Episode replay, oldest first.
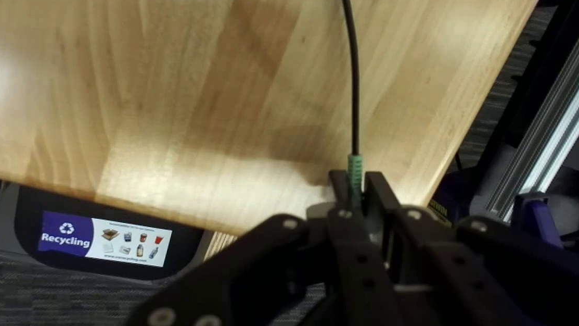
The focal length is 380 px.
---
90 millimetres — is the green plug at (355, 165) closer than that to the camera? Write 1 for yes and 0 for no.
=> 0
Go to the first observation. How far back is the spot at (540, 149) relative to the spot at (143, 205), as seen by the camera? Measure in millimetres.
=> approximately 156 millimetres
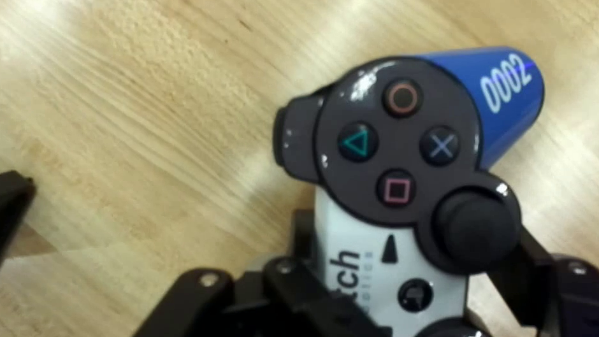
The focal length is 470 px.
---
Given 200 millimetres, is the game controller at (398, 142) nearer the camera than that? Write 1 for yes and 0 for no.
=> 1
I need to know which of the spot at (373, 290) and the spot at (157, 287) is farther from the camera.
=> the spot at (157, 287)
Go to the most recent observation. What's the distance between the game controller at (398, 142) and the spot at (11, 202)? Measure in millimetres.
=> approximately 161 millimetres
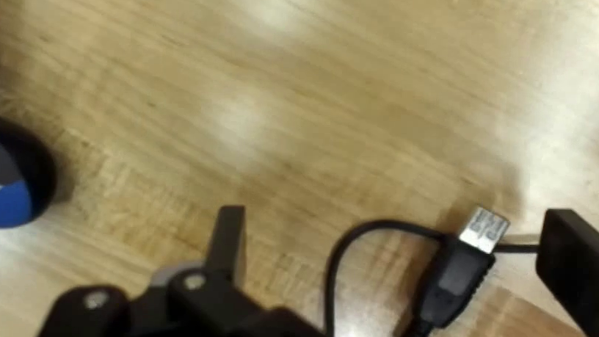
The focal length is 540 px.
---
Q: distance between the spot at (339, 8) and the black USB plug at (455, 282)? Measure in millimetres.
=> approximately 96 millimetres
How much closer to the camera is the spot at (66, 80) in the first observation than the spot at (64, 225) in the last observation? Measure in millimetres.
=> 38 millimetres
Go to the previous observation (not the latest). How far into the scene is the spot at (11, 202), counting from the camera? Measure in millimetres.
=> approximately 195 millimetres
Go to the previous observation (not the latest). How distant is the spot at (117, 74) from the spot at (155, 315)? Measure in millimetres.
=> approximately 129 millimetres
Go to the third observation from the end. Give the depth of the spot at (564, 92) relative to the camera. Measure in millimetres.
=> approximately 318 millimetres
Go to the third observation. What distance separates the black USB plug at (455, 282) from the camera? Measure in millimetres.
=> approximately 175 millimetres
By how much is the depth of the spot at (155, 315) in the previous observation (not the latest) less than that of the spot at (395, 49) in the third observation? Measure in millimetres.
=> 74 millimetres
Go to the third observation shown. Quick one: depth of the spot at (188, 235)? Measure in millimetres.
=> approximately 186 millimetres
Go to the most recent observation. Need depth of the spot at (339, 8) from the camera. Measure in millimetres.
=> approximately 172 millimetres
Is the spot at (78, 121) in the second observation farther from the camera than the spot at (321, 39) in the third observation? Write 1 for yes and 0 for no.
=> 1
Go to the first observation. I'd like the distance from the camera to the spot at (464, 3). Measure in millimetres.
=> approximately 171 millimetres
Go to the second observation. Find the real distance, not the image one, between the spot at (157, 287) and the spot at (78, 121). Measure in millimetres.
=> approximately 78 millimetres
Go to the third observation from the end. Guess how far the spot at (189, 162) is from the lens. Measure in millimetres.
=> approximately 170 millimetres
